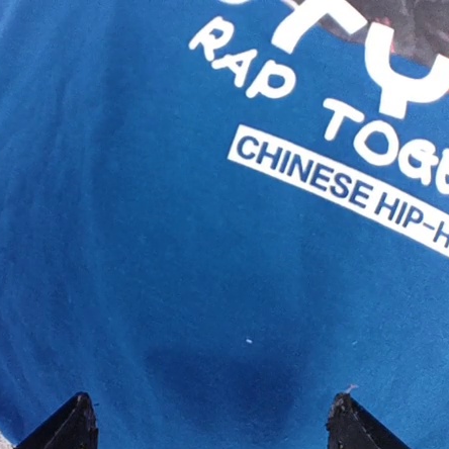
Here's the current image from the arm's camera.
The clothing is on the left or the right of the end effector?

left

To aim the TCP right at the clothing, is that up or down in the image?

up

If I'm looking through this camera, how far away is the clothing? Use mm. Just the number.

120

